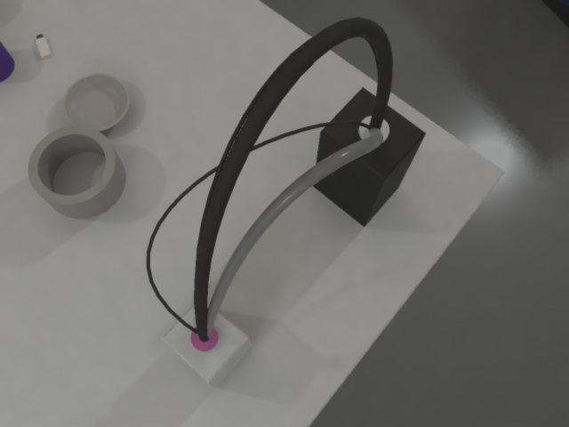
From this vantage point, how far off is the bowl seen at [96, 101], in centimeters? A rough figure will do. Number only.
73
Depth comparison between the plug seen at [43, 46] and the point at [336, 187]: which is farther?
plug seen at [43, 46]
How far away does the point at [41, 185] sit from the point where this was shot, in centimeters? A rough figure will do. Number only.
65
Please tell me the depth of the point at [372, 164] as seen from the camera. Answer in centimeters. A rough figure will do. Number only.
55
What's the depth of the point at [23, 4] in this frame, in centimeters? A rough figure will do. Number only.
79
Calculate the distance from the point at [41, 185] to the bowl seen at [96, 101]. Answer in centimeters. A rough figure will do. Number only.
14
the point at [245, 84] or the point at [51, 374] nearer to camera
point at [51, 374]
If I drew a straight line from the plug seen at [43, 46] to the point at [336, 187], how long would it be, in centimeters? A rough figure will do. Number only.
43
